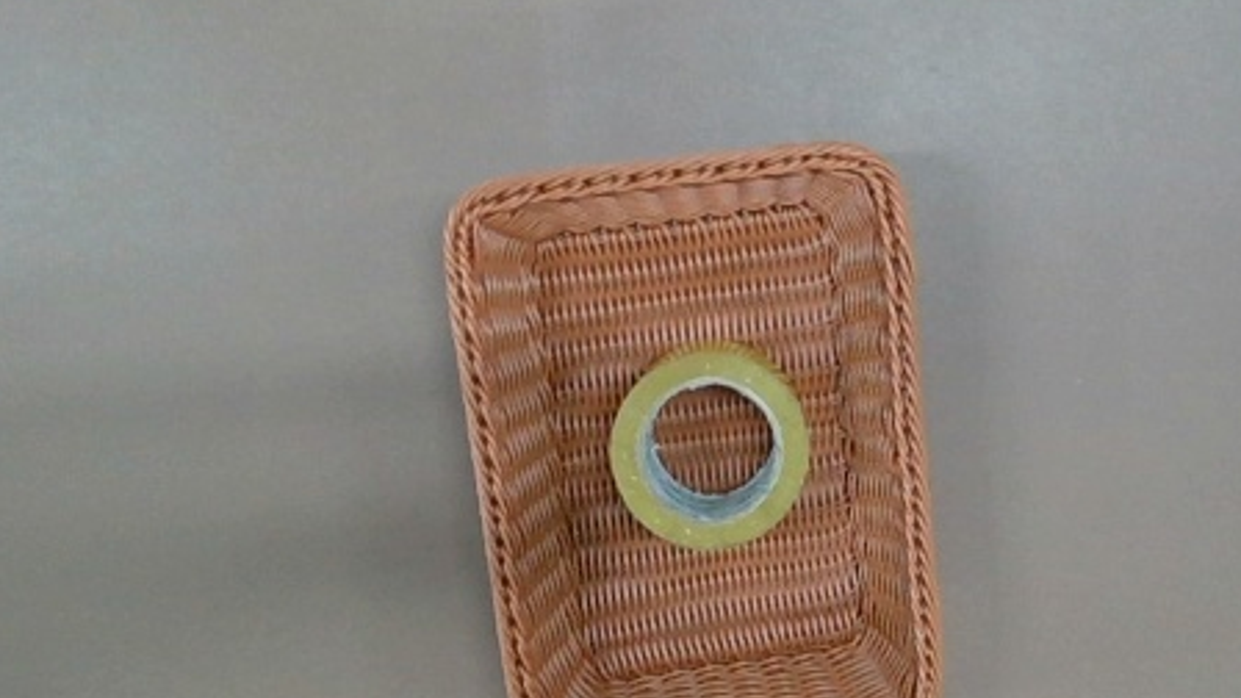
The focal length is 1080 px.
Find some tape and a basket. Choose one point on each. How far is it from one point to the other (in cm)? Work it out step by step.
Tape: pixel (707, 522), depth ≈ 61.9 cm
Basket: pixel (660, 655), depth ≈ 66.8 cm
Gap in the image plane ≈ 9.6 cm
Depth gap = 66.8 - 61.9 = 4.9 cm
Straight-line distance = √(gap in the image plane² + depth gap²) = √(9.6² + 4.9²) = 10.8 cm
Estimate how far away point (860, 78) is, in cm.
61.1
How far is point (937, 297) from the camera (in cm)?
63.2
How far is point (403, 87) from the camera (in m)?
0.605
